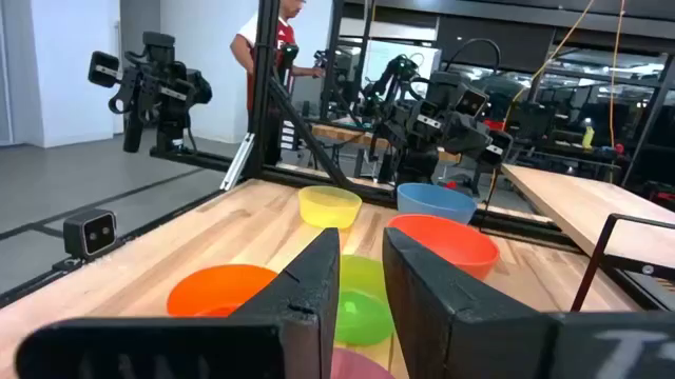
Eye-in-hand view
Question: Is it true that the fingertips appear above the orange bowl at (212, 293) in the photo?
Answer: Yes.

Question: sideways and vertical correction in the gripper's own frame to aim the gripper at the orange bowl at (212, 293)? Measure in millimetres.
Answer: 138 mm to the left, 172 mm down.

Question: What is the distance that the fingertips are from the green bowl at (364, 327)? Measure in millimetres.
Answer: 291 mm.

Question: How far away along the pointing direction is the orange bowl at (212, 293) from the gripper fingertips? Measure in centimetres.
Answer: 20.0 cm.

